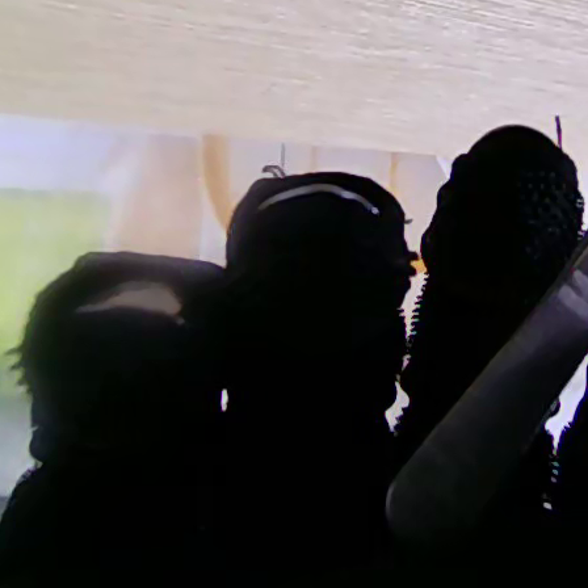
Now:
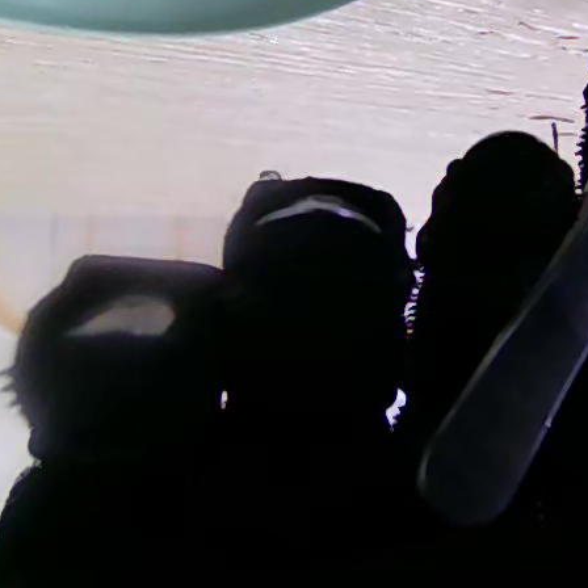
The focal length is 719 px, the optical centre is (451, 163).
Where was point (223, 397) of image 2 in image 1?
on the gripper
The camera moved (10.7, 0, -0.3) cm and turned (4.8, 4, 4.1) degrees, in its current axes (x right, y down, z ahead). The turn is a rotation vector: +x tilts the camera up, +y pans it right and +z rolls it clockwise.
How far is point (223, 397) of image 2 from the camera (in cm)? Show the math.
Match in image 1: it moves with the camera, so can't triangulate
Estimated depth ≈ 8.9 cm
